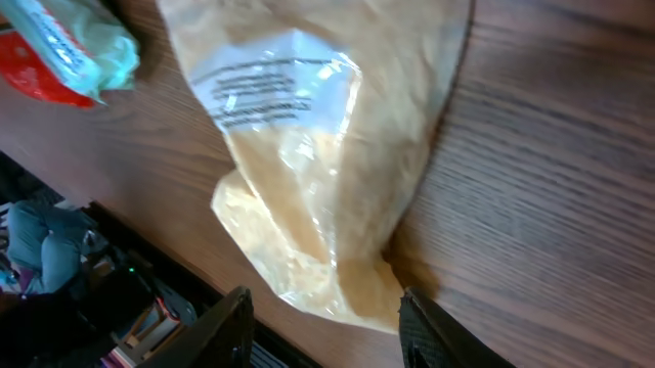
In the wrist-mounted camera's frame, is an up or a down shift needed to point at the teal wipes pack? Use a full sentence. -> Aiming the end effector at the teal wipes pack requires, in the camera image, a move up.
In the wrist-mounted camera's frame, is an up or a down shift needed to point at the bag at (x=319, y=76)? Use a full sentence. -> Aiming the end effector at the bag at (x=319, y=76) requires, in the camera image, a move up.
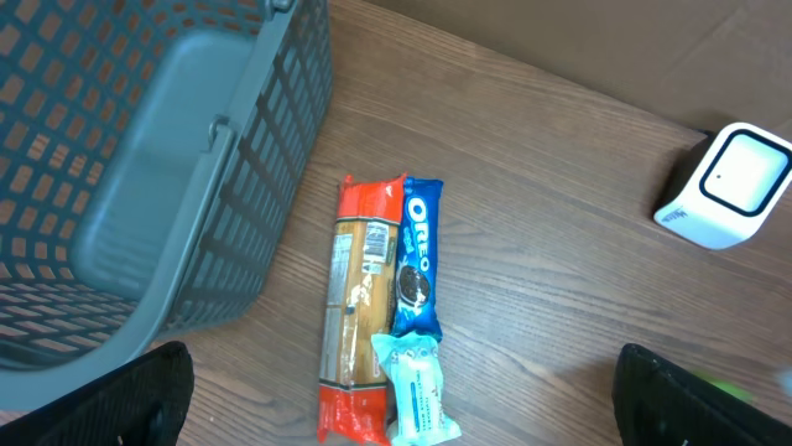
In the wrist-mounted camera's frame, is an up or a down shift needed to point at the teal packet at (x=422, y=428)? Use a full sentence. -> Aiming the end effector at the teal packet at (x=422, y=428) requires, in the camera image, a move down.
